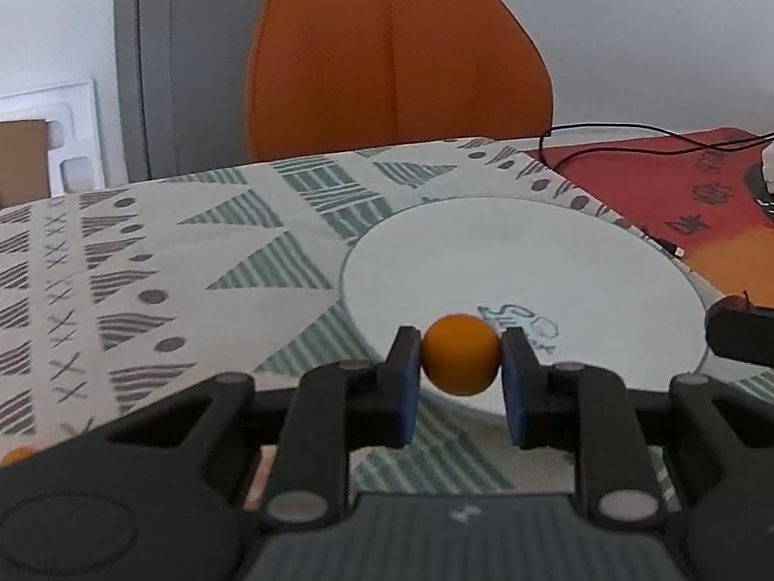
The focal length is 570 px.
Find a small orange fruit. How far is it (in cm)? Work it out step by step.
Pixel: (461, 353)
Endpoints: (461, 313), (461, 396)
Apparent size = 396 - 313 = 83 px
Actual size ~ 2.1 cm
Depth = focal length * actual size / apparent size = 570 * 2.1 / 83 = 14.4 cm
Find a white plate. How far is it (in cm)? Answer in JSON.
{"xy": [524, 261], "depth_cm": 37.1}
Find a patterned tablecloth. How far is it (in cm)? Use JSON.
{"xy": [91, 277], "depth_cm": 30.6}
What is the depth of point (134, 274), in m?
0.318
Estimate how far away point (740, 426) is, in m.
0.082
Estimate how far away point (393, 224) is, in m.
0.349
